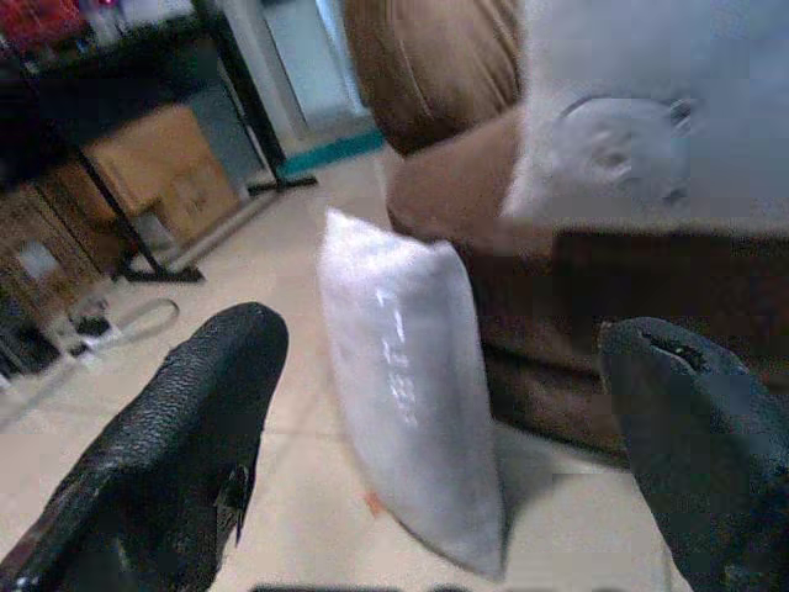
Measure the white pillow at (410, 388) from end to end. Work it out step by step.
Physical size ≈ 38.9 cm
Edge pixels: (386, 231), (436, 551)
Size in the image = √((436 − 386)² + (551 − 231)²) = 324 px
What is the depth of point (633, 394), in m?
0.09
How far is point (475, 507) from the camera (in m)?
0.57
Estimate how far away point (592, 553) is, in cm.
57.8
